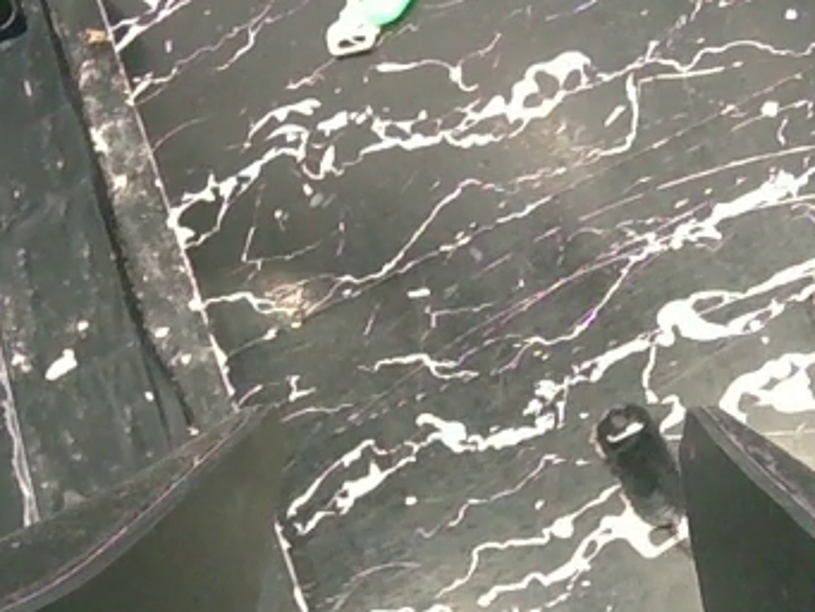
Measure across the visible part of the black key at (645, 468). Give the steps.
Physical size ≈ 4.8 cm
Opposite edges: (612, 410), (678, 524)
Size in the image = √((678 − 612)² + (524 − 410)²) = 132 px
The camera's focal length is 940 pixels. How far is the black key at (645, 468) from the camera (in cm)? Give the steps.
Distance = focal length × physical size ÷ size in the image = 940 × 4.8 ÷ 132 = 34.2 cm
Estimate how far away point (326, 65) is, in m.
0.450
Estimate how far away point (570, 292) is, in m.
0.381
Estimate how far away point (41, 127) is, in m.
0.478
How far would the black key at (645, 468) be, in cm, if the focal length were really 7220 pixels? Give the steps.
Distance = focal length × physical size ÷ size in the image = 7220 × 4.8 ÷ 132 = 262.5 cm
